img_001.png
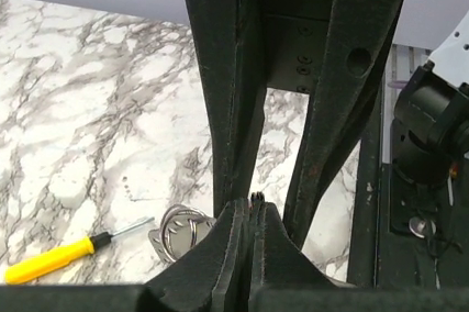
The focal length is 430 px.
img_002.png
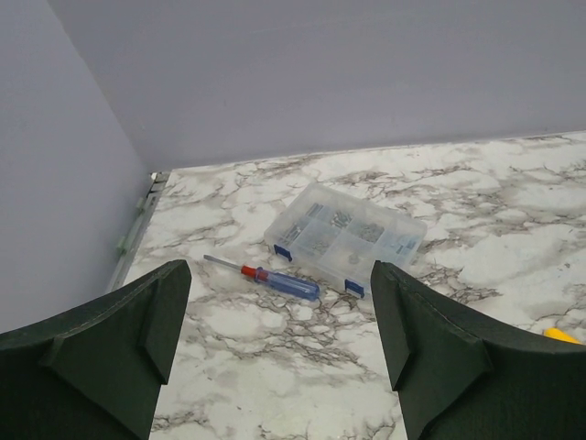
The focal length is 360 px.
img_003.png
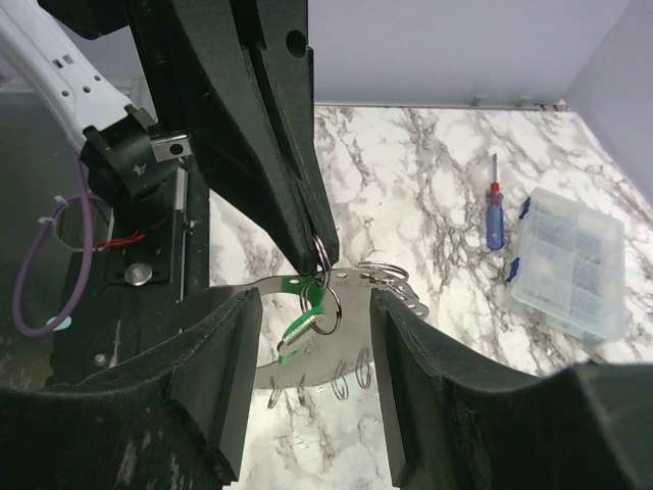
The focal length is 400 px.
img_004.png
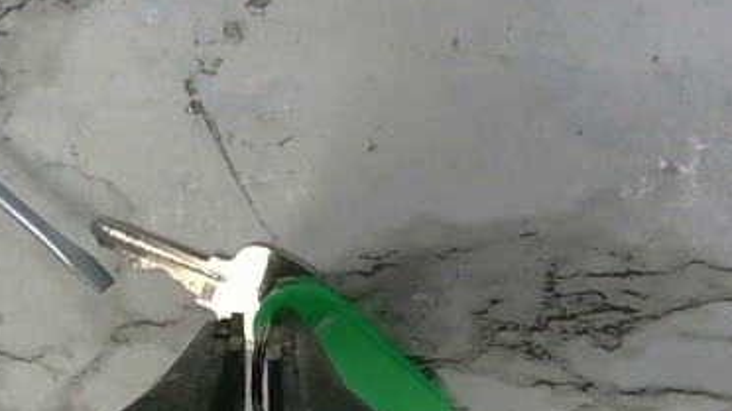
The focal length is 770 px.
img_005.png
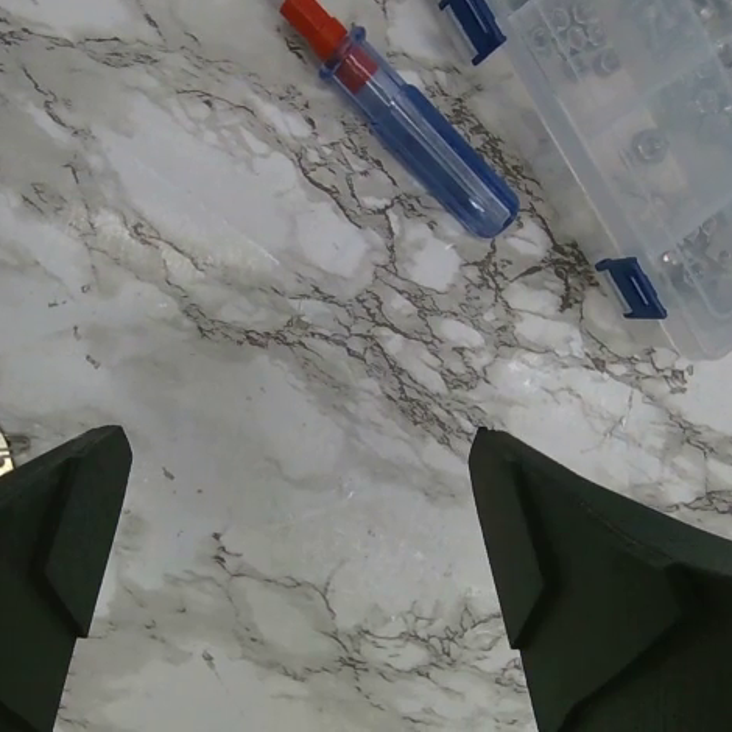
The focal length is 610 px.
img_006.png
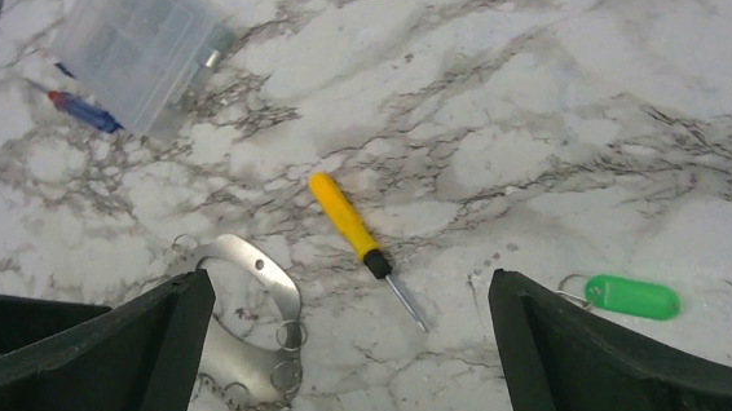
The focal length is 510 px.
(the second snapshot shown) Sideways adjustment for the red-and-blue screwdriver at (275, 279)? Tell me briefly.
Just about 2.3 cm to the left.

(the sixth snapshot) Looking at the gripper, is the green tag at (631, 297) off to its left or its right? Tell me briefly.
Right, I think.

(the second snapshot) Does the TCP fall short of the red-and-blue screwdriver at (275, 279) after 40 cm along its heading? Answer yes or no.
No.

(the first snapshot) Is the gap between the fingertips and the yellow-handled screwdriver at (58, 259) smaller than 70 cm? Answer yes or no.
Yes.

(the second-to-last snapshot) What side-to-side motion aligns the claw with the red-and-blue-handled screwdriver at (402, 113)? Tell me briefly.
That's 3.6 cm to the right.

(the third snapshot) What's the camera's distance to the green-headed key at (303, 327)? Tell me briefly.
The camera is 16.0 cm from the green-headed key at (303, 327).

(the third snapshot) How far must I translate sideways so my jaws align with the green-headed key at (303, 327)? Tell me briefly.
For the green-headed key at (303, 327): 0.5 cm to the left.

